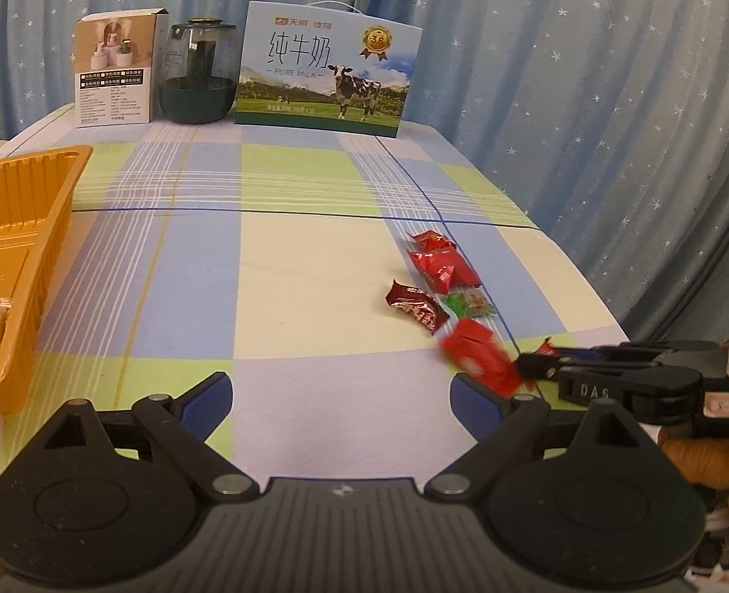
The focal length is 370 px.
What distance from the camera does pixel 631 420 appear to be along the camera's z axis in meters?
0.07

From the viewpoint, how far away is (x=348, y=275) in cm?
30.7

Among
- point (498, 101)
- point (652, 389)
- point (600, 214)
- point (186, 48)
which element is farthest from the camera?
point (600, 214)

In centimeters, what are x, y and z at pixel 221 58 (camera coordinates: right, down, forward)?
(-20.7, -35.1, 44.3)

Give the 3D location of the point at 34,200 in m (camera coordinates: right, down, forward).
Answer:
(-0.313, -0.089, 0.243)

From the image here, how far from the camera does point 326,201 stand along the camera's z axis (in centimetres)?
38.4

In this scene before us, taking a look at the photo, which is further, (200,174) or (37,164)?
(200,174)

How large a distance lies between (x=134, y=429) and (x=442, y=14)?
0.83m

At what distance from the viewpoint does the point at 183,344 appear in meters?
0.22

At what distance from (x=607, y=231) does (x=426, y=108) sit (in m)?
0.64

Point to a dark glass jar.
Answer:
(199, 70)

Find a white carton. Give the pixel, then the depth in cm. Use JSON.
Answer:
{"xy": [117, 70], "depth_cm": 38.7}

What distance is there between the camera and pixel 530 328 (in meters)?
0.31

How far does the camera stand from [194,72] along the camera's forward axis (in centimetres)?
44.0

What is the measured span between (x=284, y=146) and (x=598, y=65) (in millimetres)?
765

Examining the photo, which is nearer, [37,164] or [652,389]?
[652,389]

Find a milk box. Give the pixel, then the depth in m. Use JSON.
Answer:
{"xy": [327, 70], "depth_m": 0.492}

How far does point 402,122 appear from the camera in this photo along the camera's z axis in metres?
0.70

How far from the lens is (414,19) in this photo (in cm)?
58.5

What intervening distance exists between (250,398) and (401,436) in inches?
3.58

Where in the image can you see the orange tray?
(26, 249)
